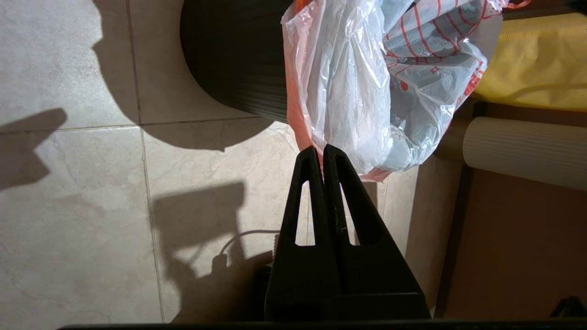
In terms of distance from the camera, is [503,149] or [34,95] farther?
[503,149]

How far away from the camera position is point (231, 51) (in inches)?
12.14

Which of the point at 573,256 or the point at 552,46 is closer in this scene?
the point at 552,46

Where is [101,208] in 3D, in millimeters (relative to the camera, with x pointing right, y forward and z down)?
(-233, 363, 49)

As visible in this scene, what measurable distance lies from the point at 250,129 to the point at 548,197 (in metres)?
1.017

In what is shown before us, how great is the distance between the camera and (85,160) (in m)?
0.342

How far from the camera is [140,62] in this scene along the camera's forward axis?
14.03 inches

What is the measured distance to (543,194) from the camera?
3.125ft

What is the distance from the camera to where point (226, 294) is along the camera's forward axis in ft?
1.704

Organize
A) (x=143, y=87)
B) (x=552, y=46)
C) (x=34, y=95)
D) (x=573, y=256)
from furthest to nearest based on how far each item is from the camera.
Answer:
(x=573, y=256) → (x=552, y=46) → (x=143, y=87) → (x=34, y=95)

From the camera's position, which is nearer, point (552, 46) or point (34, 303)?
point (34, 303)

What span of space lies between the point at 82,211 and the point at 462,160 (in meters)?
0.905

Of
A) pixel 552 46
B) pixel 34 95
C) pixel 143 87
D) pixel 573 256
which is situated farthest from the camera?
pixel 573 256

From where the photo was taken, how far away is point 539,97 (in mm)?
726

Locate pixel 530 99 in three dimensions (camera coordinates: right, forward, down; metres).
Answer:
(0.603, 0.740, -0.172)

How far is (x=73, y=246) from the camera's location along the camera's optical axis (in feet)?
1.154

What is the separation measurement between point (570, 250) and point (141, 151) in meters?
1.224

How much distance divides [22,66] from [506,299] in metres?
1.420

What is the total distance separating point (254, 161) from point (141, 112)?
190 millimetres

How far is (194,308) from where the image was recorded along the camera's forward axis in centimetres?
48.1

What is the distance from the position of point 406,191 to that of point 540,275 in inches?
22.96

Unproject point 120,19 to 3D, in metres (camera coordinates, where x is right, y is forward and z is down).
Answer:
(-0.193, 0.335, -0.168)

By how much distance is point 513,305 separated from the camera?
3.439ft
